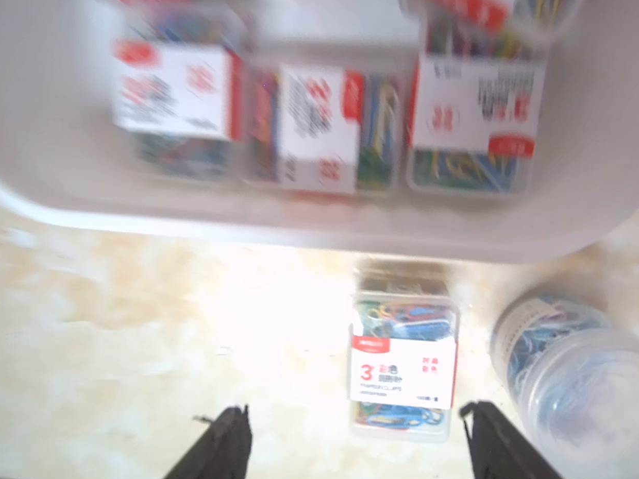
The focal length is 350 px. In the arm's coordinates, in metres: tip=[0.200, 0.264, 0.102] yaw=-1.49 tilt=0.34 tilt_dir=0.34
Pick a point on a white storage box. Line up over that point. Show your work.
White storage box: pixel (19, 184)
Spot straight below the gripper: (370, 328)
Error right in the image ≈ -0.124 m
Error up in the image ≈ 0.063 m
Image right, in the arm's axes = (cos(yaw), sin(yaw)) = (cos(-1.49), sin(-1.49)) = (0.081, -0.997)
Image up, in the arm's axes = (-sin(yaw), cos(yaw)) = (0.997, 0.081)
Move = error right · image right + error up · image up = -0.124 · (0.081, -0.997) + 0.063 · (0.997, 0.081) = (0.053, 0.129) m
Goal = tip + move = (0.200, 0.264) + (0.053, 0.129) = (0.253, 0.393) m
Length of the move = √(0.053² + 0.129²) = 0.139 m
Lined up to begin with (within 0.02 m)? 0.139 ≥ 0.02, so no
